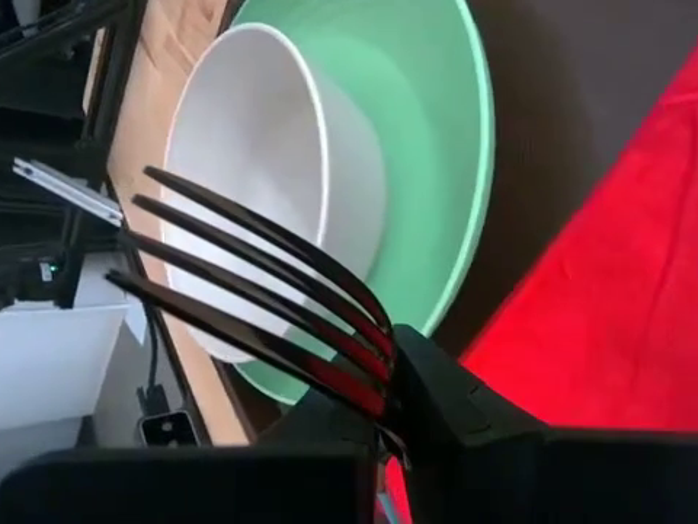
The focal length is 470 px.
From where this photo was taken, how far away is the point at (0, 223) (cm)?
~249.3 cm.
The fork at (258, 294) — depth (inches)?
~3.1 in.
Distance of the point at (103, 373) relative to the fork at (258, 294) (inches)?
~150.6 in.
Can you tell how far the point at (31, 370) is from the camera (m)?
~3.000 m.
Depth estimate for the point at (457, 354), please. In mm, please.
~225 mm.
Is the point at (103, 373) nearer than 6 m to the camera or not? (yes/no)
Yes.
